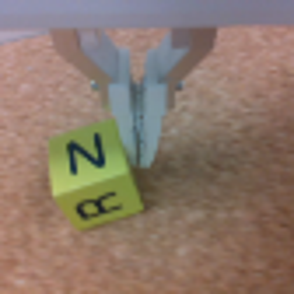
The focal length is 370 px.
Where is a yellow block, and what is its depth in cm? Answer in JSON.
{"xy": [92, 180], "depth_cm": 15.6}
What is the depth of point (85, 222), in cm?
17.7
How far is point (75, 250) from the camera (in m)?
0.176
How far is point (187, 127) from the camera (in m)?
0.214
